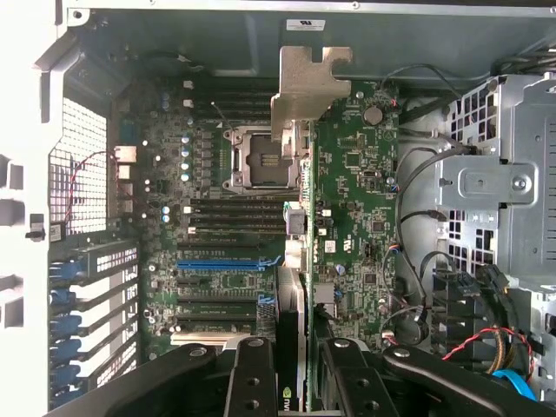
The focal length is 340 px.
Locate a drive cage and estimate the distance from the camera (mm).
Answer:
(495,191), 300 mm

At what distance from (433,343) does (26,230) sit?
0.361 metres

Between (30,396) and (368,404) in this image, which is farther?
(30,396)

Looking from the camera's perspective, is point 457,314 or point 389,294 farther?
point 389,294

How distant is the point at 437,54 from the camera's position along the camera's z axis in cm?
31.3

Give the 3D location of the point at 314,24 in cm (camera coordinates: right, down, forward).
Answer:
(2.9, -14.7, 26.6)

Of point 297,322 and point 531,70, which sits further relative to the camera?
point 531,70

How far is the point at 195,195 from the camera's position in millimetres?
379

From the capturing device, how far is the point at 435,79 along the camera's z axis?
0.367 meters

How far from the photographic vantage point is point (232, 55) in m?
0.330

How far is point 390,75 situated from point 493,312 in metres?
0.253

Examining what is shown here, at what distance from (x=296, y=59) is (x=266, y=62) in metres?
0.252

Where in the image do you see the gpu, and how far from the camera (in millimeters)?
(306, 96), 114 millimeters

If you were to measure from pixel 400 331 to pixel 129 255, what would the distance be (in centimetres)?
30.6

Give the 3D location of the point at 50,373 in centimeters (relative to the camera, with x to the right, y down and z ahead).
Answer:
(-15.8, 11.3, 23.6)

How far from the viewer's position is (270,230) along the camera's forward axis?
0.375 metres

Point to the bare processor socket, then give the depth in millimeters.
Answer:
(260,166), 376 millimeters

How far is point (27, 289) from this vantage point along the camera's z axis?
0.754ft

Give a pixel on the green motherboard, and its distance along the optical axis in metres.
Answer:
(355, 201), 0.380 metres

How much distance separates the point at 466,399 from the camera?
80mm

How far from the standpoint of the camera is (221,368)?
98mm
